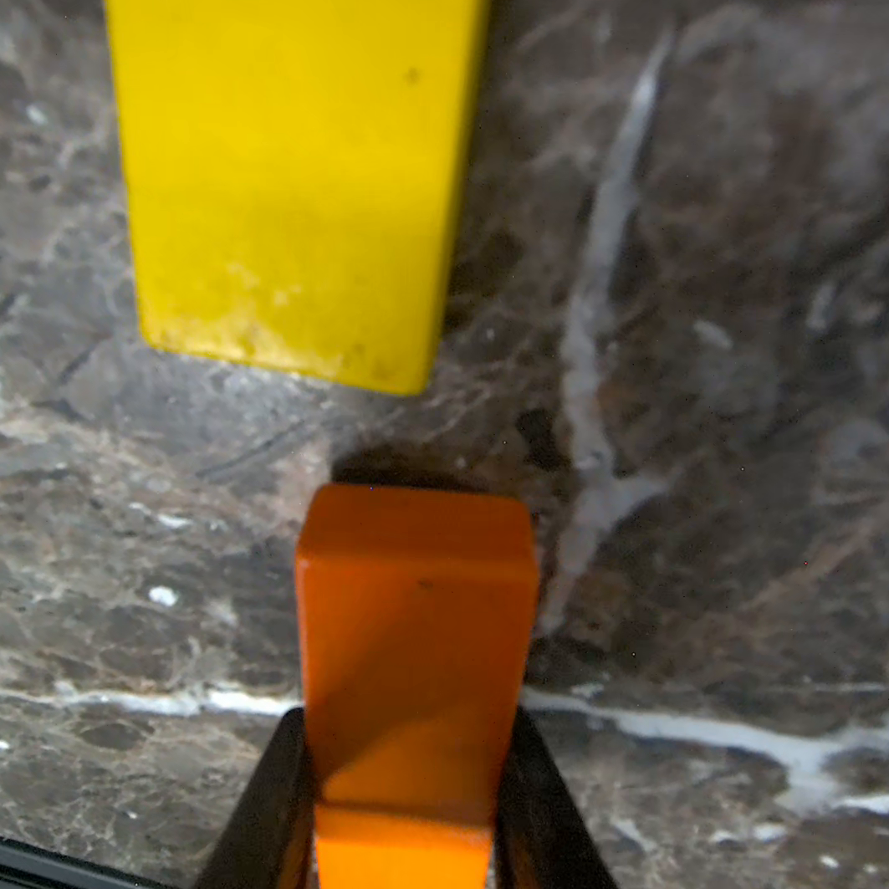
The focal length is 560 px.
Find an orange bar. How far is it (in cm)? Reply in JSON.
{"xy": [416, 566], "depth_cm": 6.5}
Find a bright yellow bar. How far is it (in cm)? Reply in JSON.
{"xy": [299, 5], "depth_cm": 4.3}
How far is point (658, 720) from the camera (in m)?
0.090
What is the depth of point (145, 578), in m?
0.095
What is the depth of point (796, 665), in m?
0.080
